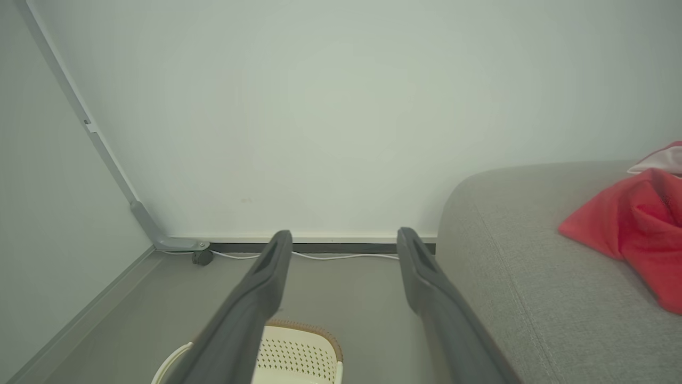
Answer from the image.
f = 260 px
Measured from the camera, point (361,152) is 27.1 inches away.
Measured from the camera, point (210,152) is 29.9 inches away.
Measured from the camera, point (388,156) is 26.9 inches away.
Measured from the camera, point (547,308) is 9.7 inches away.
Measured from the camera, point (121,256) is 32.7 inches away.
